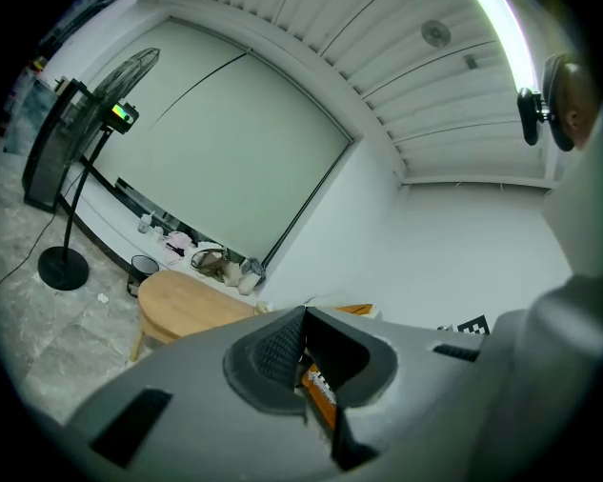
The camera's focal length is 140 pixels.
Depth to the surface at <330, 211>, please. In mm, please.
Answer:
Approx. 1382 mm.
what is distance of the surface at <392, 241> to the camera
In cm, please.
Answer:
Approx. 162.4 cm.
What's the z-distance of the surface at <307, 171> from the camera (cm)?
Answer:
Approx. 143.2 cm.
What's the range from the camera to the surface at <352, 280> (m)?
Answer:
Approx. 1.724 m.
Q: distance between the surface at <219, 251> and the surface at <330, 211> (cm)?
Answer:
Approx. 108.0 cm.
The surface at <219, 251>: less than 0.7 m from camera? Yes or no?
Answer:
No.
